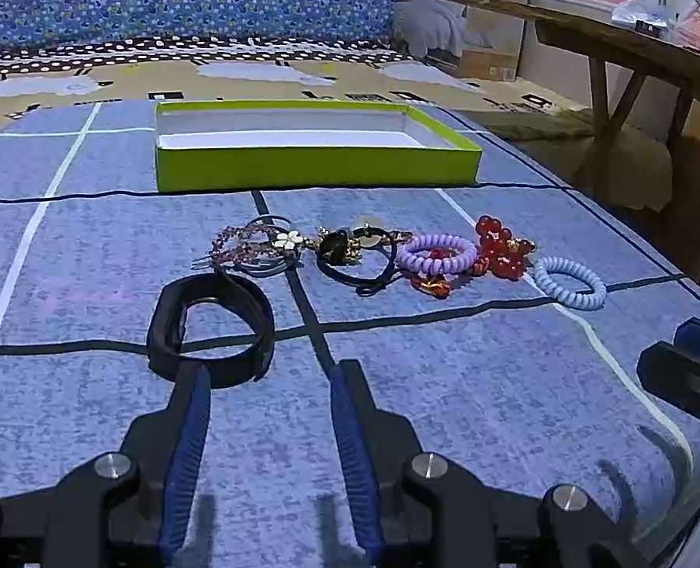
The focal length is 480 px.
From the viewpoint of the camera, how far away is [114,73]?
3.179ft

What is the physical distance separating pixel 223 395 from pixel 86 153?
0.314 m

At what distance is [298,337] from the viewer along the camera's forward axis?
21.7cm

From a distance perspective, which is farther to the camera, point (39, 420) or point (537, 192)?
point (537, 192)

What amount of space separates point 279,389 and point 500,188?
0.317 meters

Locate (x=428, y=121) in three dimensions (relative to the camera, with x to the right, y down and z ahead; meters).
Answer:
(0.088, -0.170, 0.485)

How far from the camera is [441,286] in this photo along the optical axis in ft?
0.861

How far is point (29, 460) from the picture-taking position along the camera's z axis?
13.5 cm

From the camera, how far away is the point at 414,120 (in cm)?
50.5

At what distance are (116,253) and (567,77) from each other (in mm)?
1568

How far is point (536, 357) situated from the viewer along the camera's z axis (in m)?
0.228

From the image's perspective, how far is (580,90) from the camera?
4.406ft

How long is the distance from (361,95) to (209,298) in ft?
2.826

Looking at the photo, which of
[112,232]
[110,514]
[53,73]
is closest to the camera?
[110,514]

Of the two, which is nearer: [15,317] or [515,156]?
[15,317]

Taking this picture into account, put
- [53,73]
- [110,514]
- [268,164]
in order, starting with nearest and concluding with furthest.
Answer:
[110,514], [268,164], [53,73]

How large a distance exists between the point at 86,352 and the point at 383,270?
0.559 ft

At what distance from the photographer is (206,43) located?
1338mm

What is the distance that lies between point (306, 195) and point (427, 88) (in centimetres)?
95.5

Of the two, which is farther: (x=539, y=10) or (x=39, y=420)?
(x=539, y=10)

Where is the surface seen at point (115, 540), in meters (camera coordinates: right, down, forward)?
(-0.035, 0.042, 0.062)

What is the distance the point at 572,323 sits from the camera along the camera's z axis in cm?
25.8

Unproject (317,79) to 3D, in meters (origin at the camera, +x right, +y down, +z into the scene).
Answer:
(-0.069, -0.497, 1.091)
